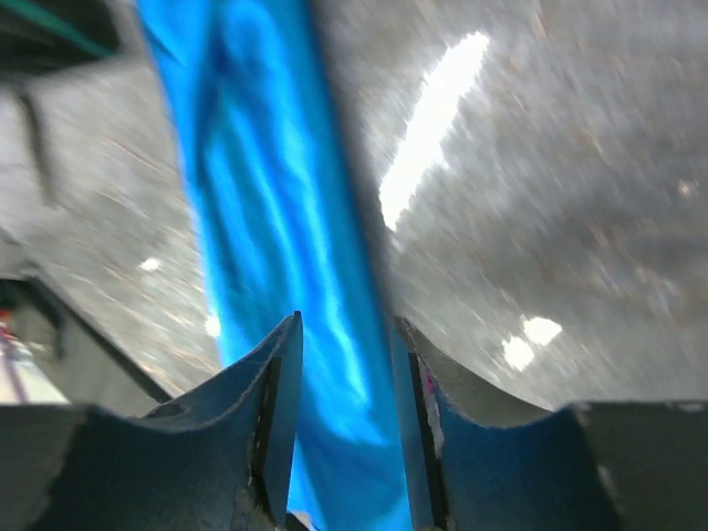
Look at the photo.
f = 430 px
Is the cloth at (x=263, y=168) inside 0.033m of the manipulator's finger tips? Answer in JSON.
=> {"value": false}
